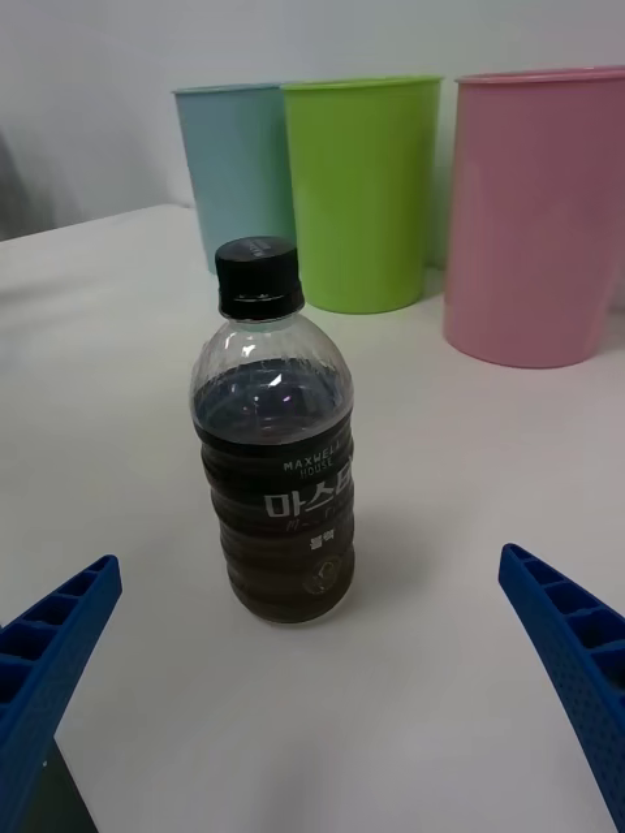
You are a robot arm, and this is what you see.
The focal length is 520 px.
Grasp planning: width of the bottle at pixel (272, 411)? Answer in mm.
~62 mm.
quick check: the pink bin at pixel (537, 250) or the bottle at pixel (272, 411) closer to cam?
The bottle.
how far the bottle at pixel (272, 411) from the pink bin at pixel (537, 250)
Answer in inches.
~12.5 in.
